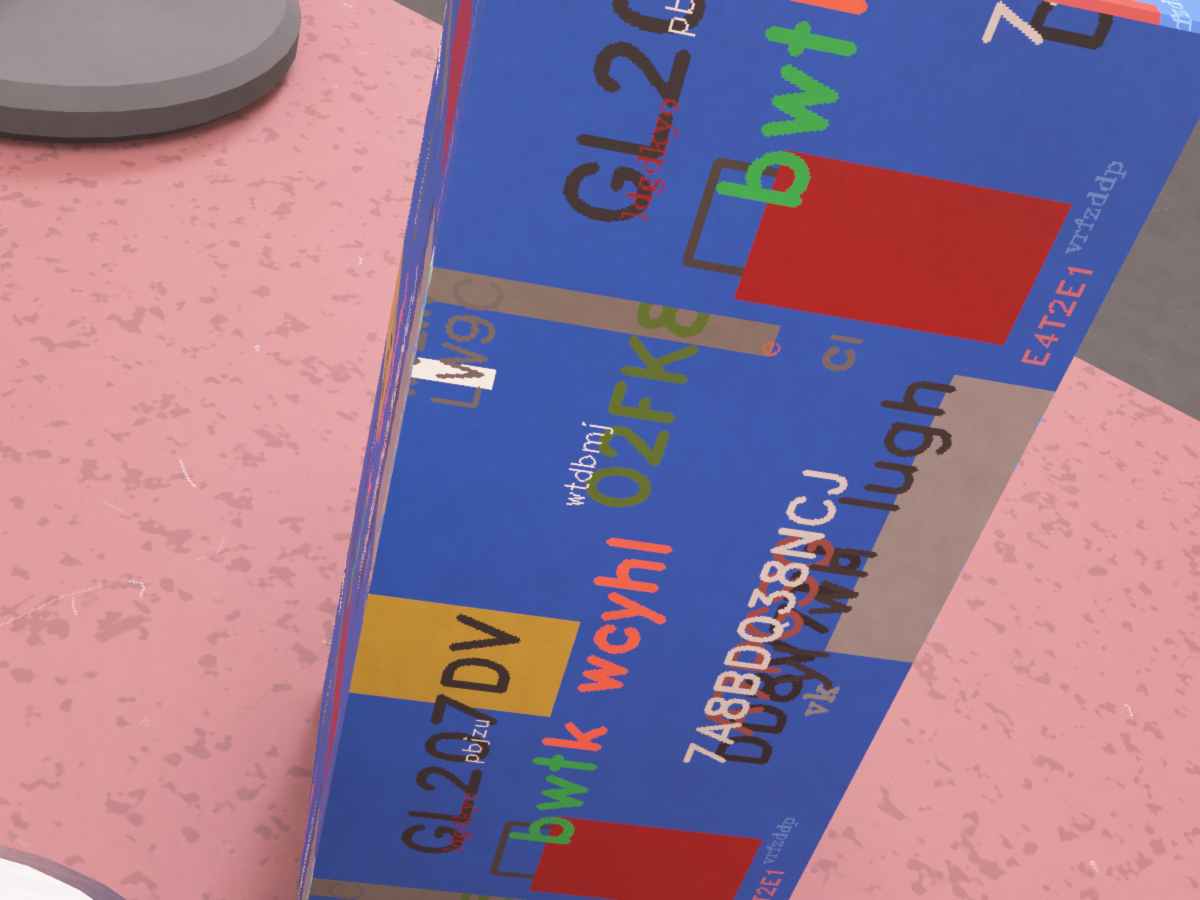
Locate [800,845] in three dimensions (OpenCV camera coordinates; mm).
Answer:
(29, 57, 231)

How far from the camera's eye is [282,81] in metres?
0.500

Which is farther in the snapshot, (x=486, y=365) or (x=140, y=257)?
(x=140, y=257)

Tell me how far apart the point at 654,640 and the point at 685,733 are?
0.019 metres

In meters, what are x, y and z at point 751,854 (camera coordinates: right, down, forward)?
(0.022, 0.058, 0.232)

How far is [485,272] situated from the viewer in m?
0.165

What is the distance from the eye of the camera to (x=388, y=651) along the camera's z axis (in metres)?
0.202

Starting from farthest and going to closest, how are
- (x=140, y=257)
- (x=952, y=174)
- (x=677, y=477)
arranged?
(x=140, y=257)
(x=677, y=477)
(x=952, y=174)

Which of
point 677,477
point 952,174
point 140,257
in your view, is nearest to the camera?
point 952,174

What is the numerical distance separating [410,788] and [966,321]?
0.100 meters

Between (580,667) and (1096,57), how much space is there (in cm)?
9.7

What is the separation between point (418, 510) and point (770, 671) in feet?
0.170

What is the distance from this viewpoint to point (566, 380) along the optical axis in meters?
0.175

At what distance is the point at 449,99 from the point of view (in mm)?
182

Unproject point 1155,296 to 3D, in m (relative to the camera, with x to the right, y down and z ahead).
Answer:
(0.826, -0.228, 2.403)

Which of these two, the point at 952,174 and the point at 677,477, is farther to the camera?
the point at 677,477

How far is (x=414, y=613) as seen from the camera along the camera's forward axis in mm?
198

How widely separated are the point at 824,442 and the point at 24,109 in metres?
0.321

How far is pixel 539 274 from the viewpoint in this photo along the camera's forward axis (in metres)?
0.166

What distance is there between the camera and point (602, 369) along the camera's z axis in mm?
174

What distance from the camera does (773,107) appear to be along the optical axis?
0.506ft

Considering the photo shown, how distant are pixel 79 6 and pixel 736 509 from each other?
35.5 centimetres
